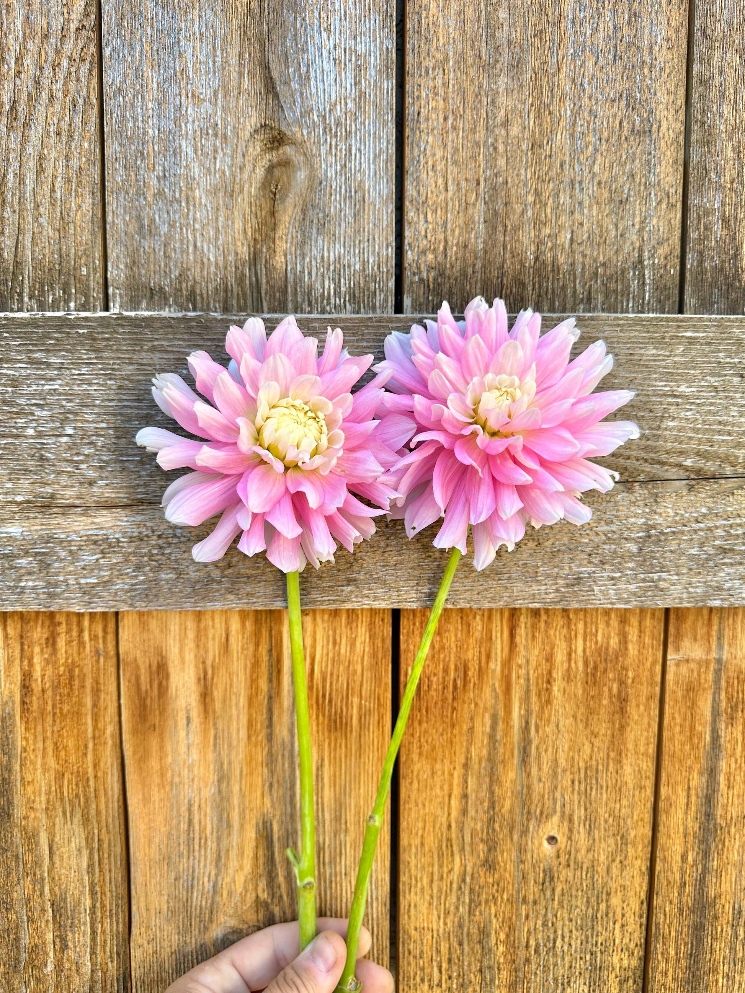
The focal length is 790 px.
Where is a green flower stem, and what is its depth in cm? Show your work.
Position in the image: (305, 768)
Endpoints: (293, 572), (308, 941)
Apparent size = √((308 − 293)² + (941 − 572)²) = 369 px
Actual size ≈ 17.0 cm
Distance = focal length × actual size ÷ apparent size = 790 × 17.0 ÷ 369 = 36.4 cm
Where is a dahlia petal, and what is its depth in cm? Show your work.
Position in the image: (202, 501)
Endpoints: (166, 518), (234, 486)
Apparent size = √((234 − 166)² + (518 − 486)²) = 75 px
Actual size ≈ 3.2 cm
Distance = focal length × actual size ÷ apparent size = 790 × 3.2 ÷ 75 = 33.7 cm
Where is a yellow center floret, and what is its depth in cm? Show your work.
Position in the image: (293, 432)
Endpoints: (262, 424), (327, 441)
Apparent size = √((327 − 262)² + (441 − 424)²) = 67 px
Actual size ≈ 2.7 cm
Distance = focal length × actual size ÷ apparent size = 790 × 2.7 ÷ 67 = 31.8 cm
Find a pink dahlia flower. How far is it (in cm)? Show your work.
Position in the image: (497, 426)
Endpoints: (475, 301), (513, 547)
Apparent size = √((513 − 475)² + (547 − 301)²) = 249 px
Actual size ≈ 10.5 cm
Distance = focal length × actual size ÷ apparent size = 790 × 10.5 ÷ 249 = 33.3 cm
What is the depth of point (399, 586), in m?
0.39
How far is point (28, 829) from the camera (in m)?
0.41
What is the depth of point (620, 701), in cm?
42.6
